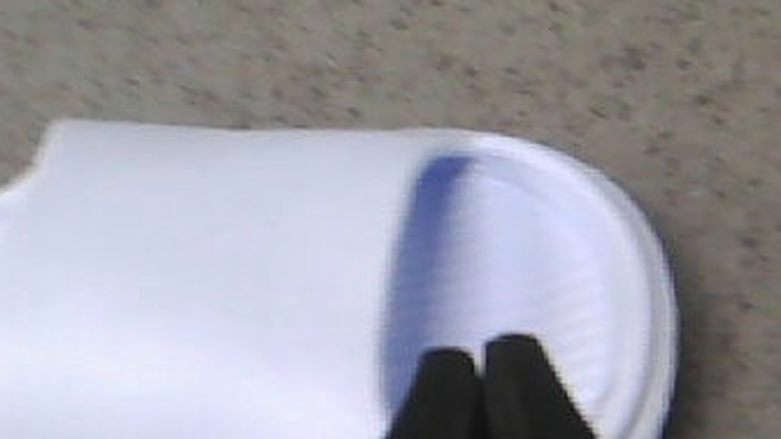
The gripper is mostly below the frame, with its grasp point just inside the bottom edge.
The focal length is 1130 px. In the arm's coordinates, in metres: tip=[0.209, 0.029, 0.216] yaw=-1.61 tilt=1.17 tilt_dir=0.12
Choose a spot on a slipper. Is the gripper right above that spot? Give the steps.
Slipper: at (110, 379)
Where the gripper would land: below the image
Offset right in the image ≈ -0.083 m
Offset up in the image ≈ 0.048 m
Image right, in the arm's axes = (cos(yaw), sin(yaw)) = (cos(-1.61), sin(-1.61)) = (-0.039, -0.999)
Image up, in the arm's axes = (-sin(yaw), cos(yaw)) = (0.999, -0.039)
Move = offset right * image right + offset up * image up = -0.083 * (-0.039, -0.999) + 0.048 * (0.999, -0.039) = (0.051, 0.081) m
Target = tip + move = (0.209, 0.029) + (0.051, 0.081) = (0.260, 0.110) m
Distance to move = sqrt(0.051^2 + 0.081^2) = 0.096 m
Lined up (within 0.02 m)? 0.096 >= 0.02, so no
